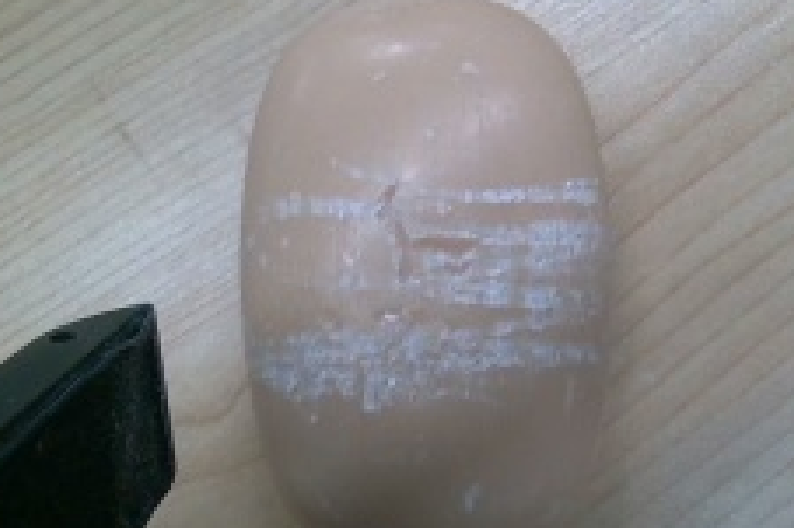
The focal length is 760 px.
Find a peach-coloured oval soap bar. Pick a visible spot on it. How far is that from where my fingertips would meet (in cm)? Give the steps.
Where the fingertips would meet: at (530, 369), depth ≈ 11.4 cm
Peach-coloured oval soap bar: at (424, 236), depth ≈ 10.7 cm
Ahead = object depth - fingertip depth = 10.7 - 11.4 = -0.7 cm
Right of the fingertips ≈ -1.5 cm
Down from the fingertips ≈ -1.9 cm
Straight-line distance = √(ahead² + right² + down²) = √((-0.7)² + (-1.5)² + (-1.9)²) = 2.5 cm
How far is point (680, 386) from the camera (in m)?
0.136
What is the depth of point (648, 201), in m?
0.134
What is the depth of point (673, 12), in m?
0.131
